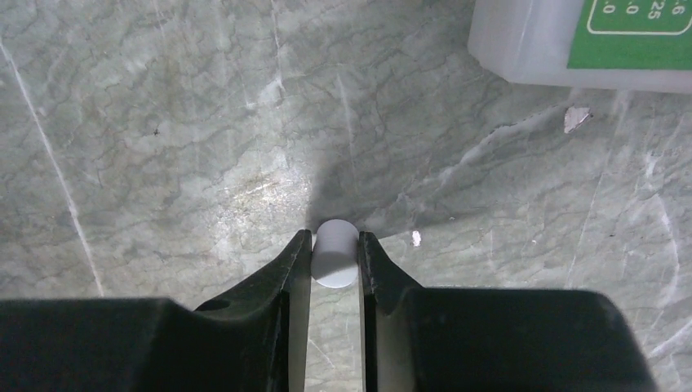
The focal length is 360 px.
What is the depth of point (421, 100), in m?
0.125
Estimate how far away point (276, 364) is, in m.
0.076
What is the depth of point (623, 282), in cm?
16.0
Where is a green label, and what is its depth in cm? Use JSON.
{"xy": [628, 51], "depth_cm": 7.4}
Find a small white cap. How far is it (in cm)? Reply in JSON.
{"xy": [335, 263], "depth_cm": 13.6}
